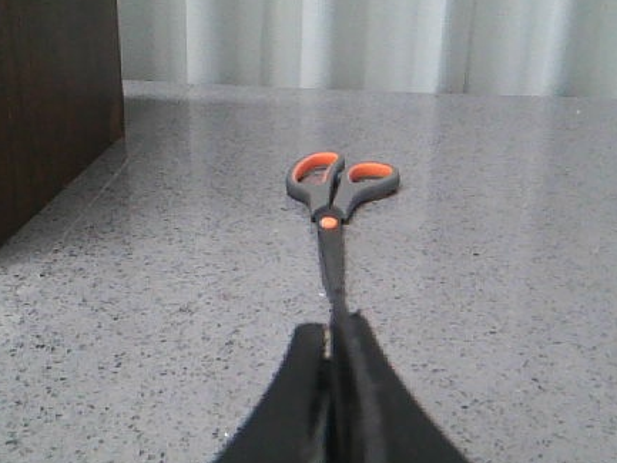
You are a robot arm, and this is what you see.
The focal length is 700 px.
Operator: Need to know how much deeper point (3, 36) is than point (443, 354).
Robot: How much farther point (3, 36) is than point (443, 354) from the camera: 5.7 cm.
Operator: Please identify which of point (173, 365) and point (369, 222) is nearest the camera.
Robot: Of point (173, 365) and point (369, 222), the shallower in depth is point (173, 365).
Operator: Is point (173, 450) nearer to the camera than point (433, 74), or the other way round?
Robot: Looking at point (433, 74) and point (173, 450), the camera sits closer to point (173, 450).
